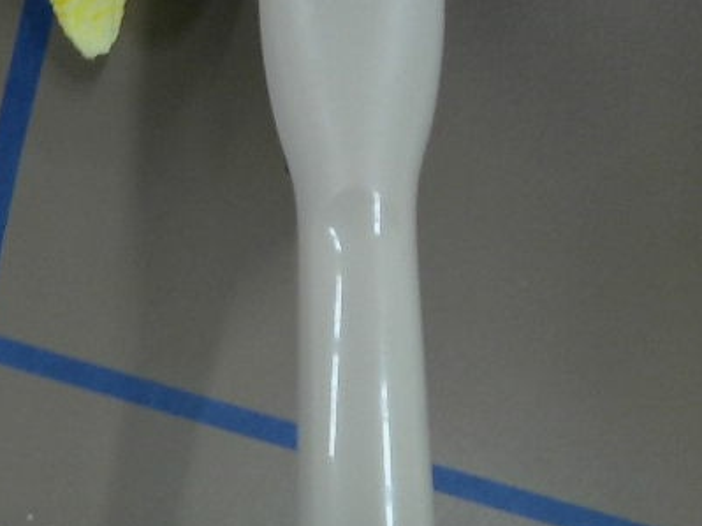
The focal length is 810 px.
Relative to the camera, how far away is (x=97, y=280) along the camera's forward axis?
0.879 ft

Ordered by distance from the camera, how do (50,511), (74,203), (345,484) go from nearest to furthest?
1. (345,484)
2. (74,203)
3. (50,511)

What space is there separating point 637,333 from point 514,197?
63mm

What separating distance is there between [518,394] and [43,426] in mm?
165

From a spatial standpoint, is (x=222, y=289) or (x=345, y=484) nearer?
(x=345, y=484)

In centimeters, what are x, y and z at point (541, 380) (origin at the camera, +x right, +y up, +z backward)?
(6.4, -4.0, -28.0)

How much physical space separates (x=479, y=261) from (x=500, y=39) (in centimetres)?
7.0

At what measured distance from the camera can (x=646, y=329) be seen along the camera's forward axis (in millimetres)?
278

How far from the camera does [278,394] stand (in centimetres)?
27.8

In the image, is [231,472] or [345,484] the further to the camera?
[231,472]

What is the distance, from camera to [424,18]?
160 mm

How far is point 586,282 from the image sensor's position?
0.274m

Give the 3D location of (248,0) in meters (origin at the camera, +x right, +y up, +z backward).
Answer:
(-0.032, 0.081, -0.253)

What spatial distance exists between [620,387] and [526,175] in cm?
8.0

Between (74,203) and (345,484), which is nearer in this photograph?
(345,484)

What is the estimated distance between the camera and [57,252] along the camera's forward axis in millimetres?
266

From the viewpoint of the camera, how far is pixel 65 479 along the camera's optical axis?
0.281 metres

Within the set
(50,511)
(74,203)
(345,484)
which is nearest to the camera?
(345,484)

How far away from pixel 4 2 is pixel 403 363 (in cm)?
18.6

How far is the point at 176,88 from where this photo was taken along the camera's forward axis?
0.844 feet

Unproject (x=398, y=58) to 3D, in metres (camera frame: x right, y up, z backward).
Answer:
(0.009, 0.038, -0.156)

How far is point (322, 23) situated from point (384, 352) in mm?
63

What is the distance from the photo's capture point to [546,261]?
0.272 metres
